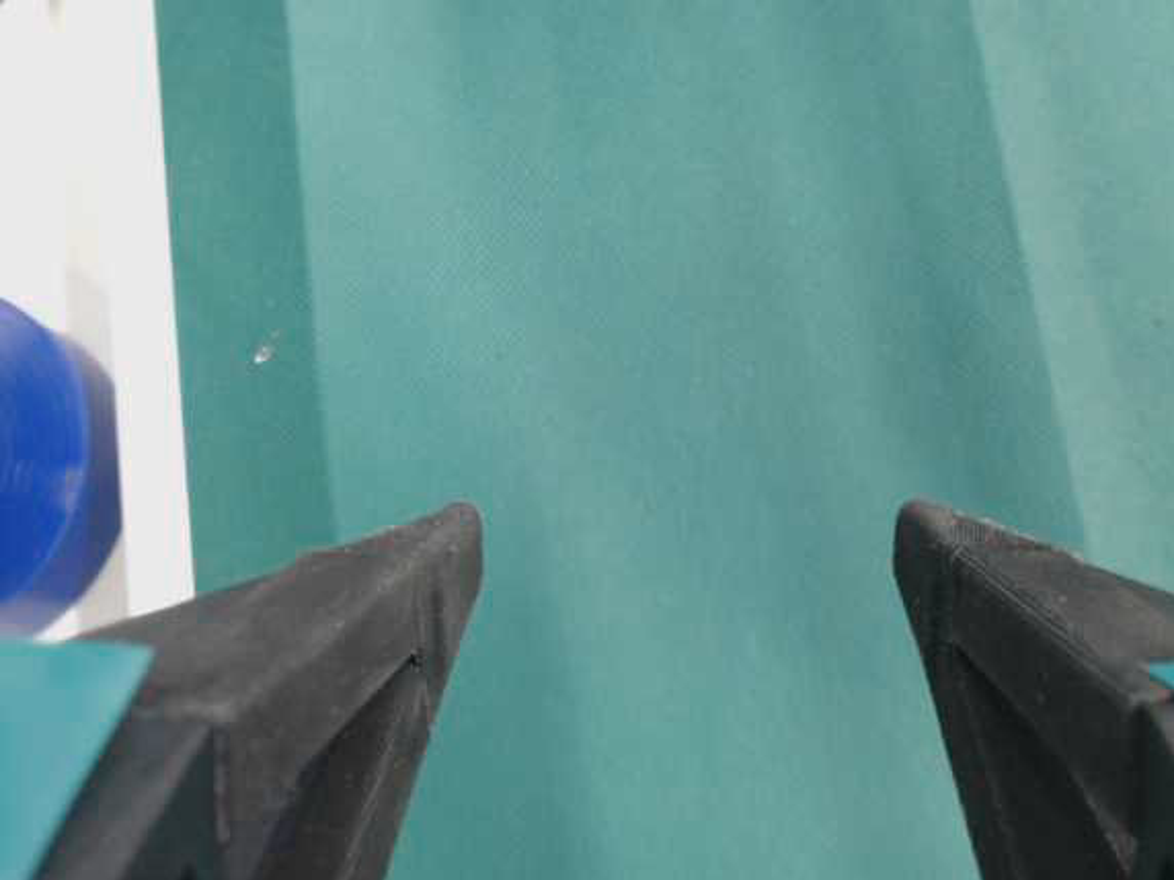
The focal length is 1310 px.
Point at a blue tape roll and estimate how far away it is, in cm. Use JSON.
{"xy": [56, 398], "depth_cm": 25.1}
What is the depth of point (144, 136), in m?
0.240
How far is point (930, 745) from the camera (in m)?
0.237
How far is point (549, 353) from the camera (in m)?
0.264
